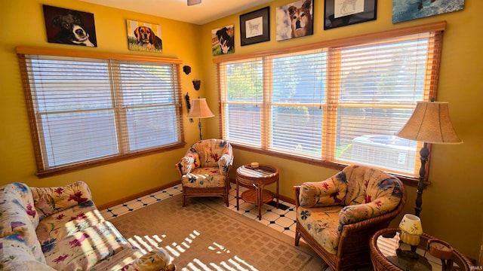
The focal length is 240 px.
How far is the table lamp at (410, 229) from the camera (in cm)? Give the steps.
Edge pixels: (411, 213), (411, 245)
Real size ~ 20.9 cm
Size in pixels = 245 - 213 = 32 px
Depth = focal length * real size / size in pixels = 240 * 20.9 / 32 = 156.8 cm
